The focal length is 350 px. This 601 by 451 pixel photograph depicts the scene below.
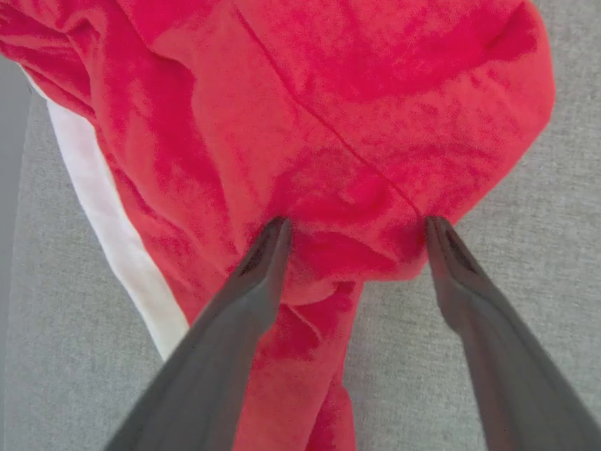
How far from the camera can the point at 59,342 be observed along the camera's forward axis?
0.179 meters

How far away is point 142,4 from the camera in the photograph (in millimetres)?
120

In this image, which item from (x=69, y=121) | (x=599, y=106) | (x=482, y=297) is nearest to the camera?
(x=482, y=297)

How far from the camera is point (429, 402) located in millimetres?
129

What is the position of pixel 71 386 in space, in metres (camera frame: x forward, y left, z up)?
(0.178, 0.108, -0.076)

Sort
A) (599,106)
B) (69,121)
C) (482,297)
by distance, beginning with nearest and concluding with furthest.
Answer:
(482,297), (599,106), (69,121)

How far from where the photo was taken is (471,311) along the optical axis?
0.071 meters

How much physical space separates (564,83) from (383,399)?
13.7cm

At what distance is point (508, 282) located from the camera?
11.8 cm

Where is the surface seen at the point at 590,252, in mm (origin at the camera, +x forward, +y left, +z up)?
(110, -105, -10)

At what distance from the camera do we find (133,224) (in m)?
0.143

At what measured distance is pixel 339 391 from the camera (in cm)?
13.2

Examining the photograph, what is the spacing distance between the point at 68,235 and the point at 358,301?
137mm

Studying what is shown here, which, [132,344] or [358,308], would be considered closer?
[358,308]

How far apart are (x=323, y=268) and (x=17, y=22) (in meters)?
0.151

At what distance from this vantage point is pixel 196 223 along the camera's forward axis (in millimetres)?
122

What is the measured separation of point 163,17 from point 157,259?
0.089m

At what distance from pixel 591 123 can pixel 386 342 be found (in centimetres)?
11.1

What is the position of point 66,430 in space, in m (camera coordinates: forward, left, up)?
(0.182, 0.113, -0.100)

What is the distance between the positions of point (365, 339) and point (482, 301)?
6.9cm

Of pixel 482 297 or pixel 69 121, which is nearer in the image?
pixel 482 297

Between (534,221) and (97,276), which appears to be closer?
(534,221)

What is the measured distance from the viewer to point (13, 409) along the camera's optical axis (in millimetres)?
190
